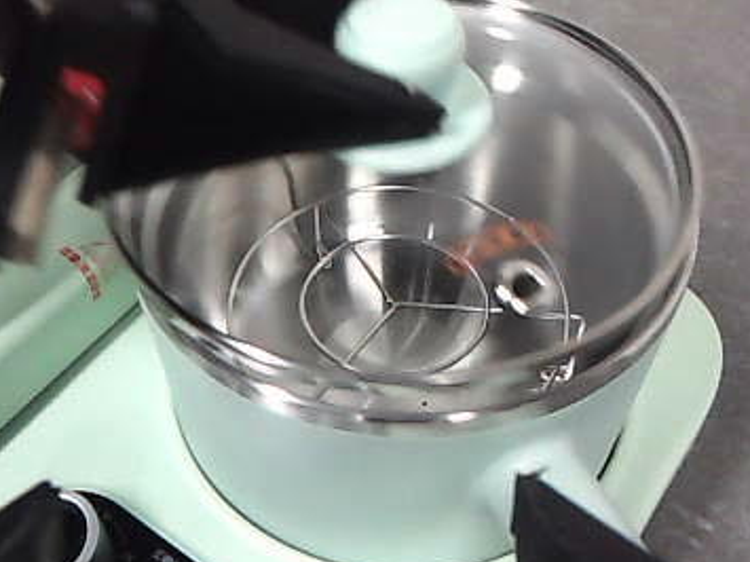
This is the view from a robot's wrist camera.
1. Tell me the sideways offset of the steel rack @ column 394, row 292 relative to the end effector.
About 0.036 m to the right, I think.
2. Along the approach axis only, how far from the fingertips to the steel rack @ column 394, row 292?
0.186 m along the approach axis.
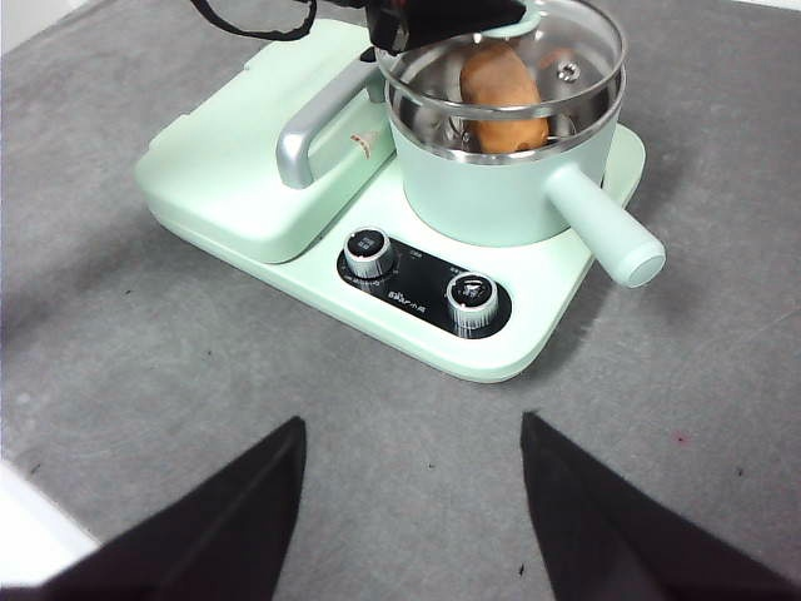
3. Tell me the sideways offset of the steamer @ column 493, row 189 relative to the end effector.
About 0.052 m to the right, I think.
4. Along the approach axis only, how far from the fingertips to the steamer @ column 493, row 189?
0.249 m along the approach axis.
